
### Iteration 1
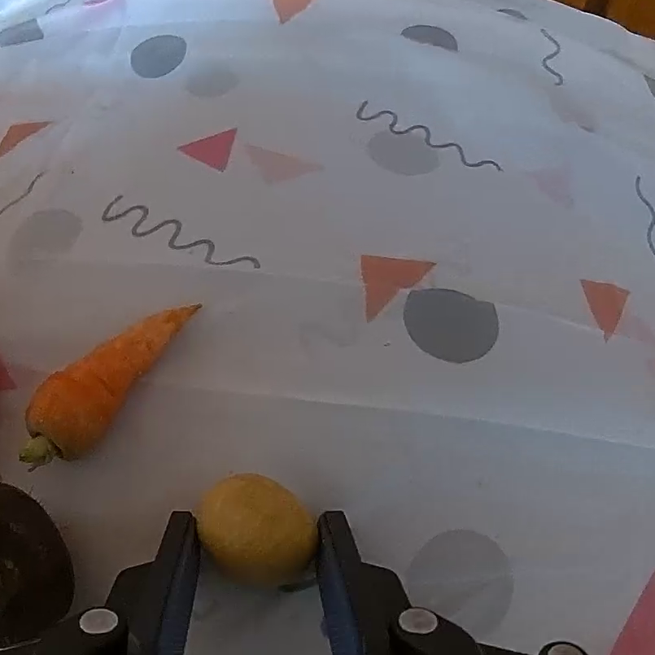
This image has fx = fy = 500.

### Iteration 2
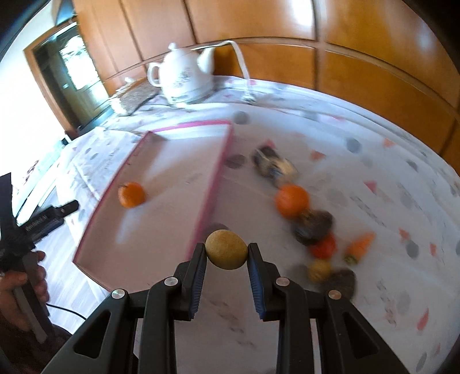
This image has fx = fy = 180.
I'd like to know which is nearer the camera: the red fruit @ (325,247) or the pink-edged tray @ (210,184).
the red fruit
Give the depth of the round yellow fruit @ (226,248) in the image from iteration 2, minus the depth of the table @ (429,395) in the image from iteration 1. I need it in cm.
-3.2 centimeters
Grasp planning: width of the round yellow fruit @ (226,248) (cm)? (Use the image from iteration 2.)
2.9 centimeters
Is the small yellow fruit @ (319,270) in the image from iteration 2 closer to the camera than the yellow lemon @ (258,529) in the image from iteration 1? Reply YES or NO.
NO
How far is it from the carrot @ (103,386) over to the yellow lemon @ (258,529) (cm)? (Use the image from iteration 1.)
5.9 centimeters
